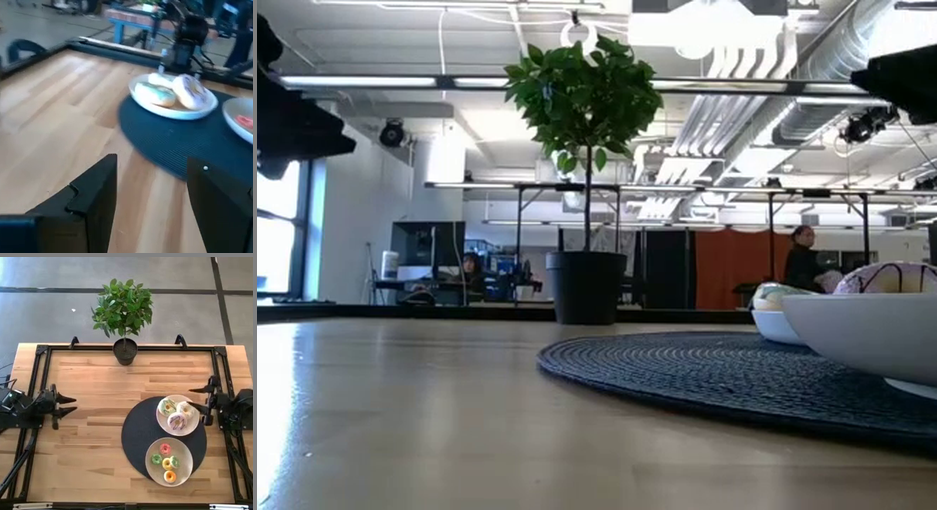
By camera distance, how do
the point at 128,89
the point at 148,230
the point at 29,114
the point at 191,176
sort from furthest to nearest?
the point at 128,89
the point at 29,114
the point at 148,230
the point at 191,176

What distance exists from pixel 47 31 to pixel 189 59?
328.5 cm

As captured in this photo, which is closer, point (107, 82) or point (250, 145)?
point (250, 145)

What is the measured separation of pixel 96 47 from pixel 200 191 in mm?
778

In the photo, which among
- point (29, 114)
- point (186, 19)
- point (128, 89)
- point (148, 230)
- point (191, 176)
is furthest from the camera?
point (186, 19)

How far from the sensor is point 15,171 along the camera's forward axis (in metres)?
0.318

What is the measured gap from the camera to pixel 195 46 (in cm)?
70.2

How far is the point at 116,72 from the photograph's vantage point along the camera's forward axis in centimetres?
67.6

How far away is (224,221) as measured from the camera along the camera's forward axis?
73mm

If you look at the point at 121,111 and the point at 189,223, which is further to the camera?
the point at 121,111

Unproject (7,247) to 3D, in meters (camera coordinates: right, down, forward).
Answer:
(-0.017, 0.017, 0.036)

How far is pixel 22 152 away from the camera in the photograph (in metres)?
0.349

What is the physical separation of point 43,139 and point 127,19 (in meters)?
1.467

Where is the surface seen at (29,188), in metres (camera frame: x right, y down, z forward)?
(-0.117, 0.075, 0.297)

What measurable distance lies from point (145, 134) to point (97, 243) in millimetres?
360

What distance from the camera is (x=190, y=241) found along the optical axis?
0.862 ft

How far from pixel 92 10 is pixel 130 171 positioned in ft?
16.098

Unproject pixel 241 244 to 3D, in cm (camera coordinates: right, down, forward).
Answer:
(3.1, 3.2, 6.4)

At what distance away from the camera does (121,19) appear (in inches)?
64.70

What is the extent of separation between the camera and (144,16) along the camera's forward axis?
1.620m

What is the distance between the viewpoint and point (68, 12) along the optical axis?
15.188ft

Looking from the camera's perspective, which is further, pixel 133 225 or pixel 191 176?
pixel 133 225

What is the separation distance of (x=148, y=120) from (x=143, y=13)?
4.624 feet
